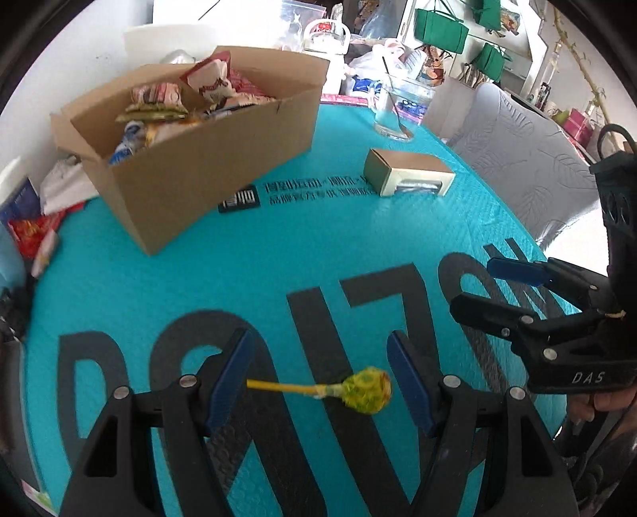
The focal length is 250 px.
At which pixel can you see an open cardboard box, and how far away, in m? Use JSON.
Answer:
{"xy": [207, 159], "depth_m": 0.154}

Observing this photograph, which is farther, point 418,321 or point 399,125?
point 399,125

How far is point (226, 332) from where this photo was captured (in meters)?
0.142

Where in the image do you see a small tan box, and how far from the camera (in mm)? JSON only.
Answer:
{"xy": [406, 173], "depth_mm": 225}

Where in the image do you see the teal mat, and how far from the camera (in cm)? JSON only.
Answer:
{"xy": [319, 259], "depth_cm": 18.5}

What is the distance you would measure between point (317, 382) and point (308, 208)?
0.146 m

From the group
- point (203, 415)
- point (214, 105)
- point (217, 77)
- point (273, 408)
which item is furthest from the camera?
point (214, 105)

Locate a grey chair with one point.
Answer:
(538, 167)

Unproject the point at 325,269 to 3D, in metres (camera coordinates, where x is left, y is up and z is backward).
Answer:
(-0.006, 0.000, -0.180)

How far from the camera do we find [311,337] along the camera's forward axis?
0.149 m

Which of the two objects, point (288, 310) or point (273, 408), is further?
point (288, 310)

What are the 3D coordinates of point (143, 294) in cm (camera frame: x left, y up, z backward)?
(12.7, -1.9, -14.5)

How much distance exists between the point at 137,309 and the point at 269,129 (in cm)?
18.1

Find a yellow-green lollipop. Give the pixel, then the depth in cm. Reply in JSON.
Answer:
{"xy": [364, 390], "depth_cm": 11.3}

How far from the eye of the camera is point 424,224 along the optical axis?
0.757 ft

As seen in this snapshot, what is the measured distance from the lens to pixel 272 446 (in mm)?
108

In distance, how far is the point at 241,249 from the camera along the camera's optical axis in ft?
0.591

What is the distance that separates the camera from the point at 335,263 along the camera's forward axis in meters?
0.185

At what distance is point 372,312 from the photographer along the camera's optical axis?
165 millimetres

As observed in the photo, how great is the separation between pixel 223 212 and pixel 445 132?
2.340 m

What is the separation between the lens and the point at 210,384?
0.238 ft

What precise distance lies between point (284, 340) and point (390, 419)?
3.27 inches
